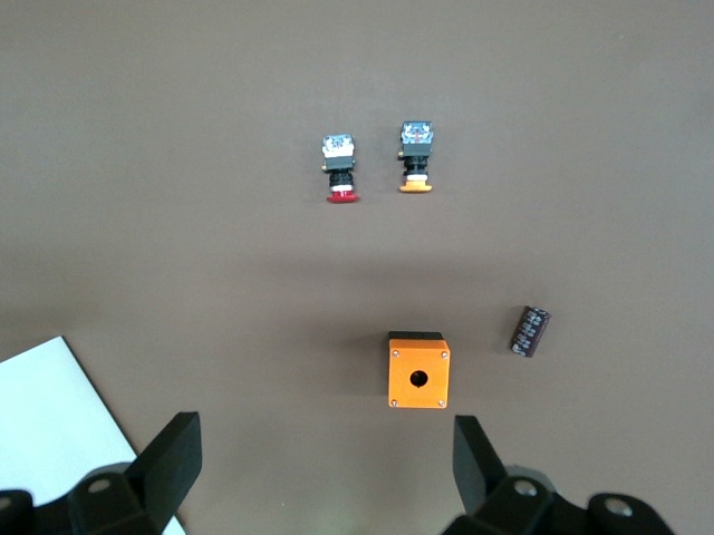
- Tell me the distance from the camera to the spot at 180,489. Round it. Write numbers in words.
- thirteen centimetres
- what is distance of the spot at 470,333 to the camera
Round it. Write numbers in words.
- fifty-eight centimetres
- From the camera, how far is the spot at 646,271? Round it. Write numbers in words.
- fifty-five centimetres
